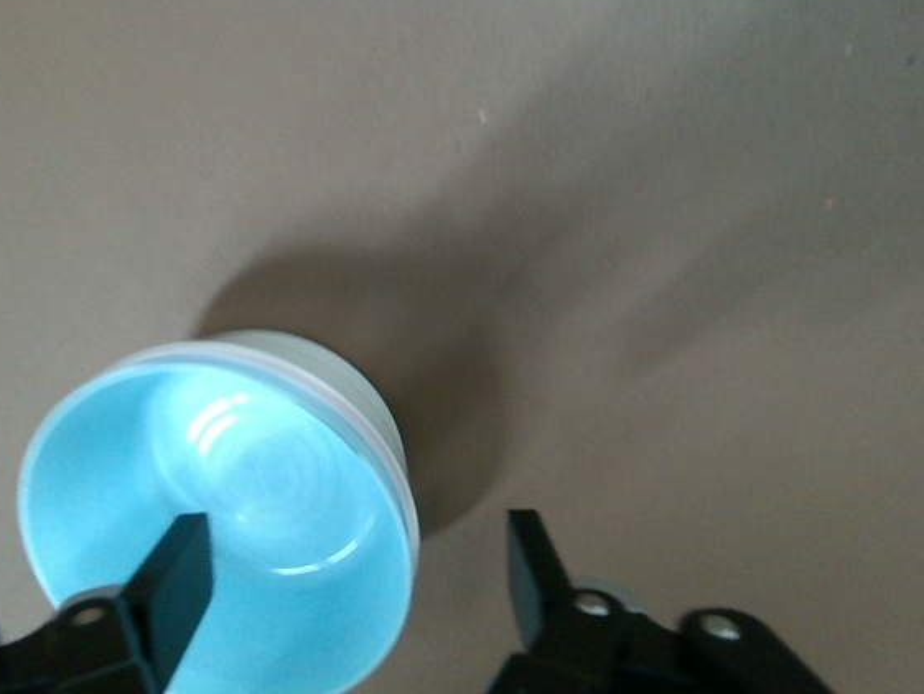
Do we move right or left to line up with the light blue bowl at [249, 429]?
Answer: Left
How far vertically does the light blue bowl sit from the gripper's forward line, in the gripper's own frame?
Answer: 1.0 centimetres up
how much further does the gripper need to advance to be level with the light blue bowl
Answer: About 5.5 centimetres
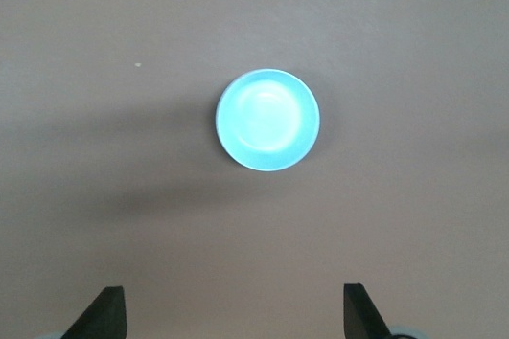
Do we move right or left to line up with the light blue bowl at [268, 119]?
Answer: Right
How far vertically does the light blue bowl sit from the gripper's forward line, in the gripper's own frame?
Answer: 7.1 centimetres up
how much further does the gripper need to advance to be level with the light blue bowl
Answer: About 31.7 centimetres
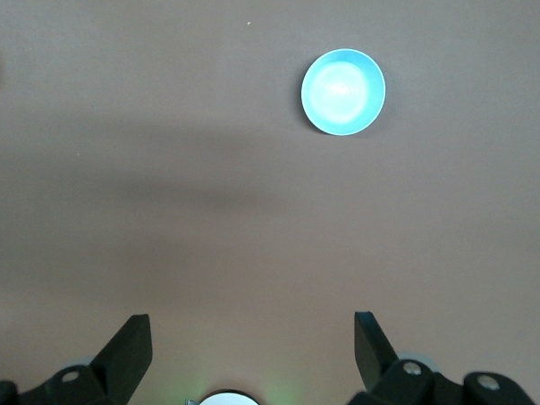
Do we move right or left to line up with the light blue bowl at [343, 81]?
Answer: Right
How far vertically does the light blue bowl sit from the gripper's forward line, in the gripper's own frame?
Answer: 18.5 centimetres up
how much further does the gripper need to advance to be level with the light blue bowl
Answer: About 38.1 centimetres
